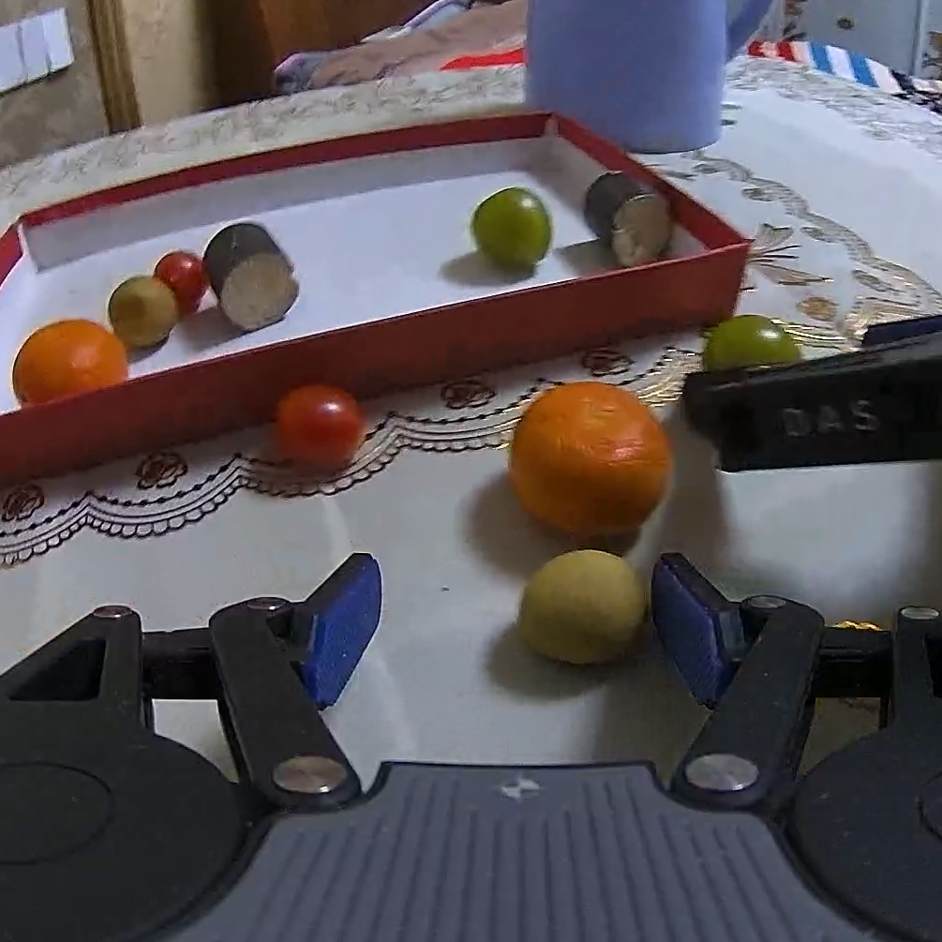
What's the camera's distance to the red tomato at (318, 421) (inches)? approx. 7.8 inches
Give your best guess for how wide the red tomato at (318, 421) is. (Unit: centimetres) approx. 2.7 centimetres
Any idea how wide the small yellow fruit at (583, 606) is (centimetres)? approx. 2.8 centimetres
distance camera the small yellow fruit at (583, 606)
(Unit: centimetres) approx. 14.7 centimetres
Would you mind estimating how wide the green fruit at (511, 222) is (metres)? approx. 0.033 metres
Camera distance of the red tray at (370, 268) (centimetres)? approx. 30.6 centimetres
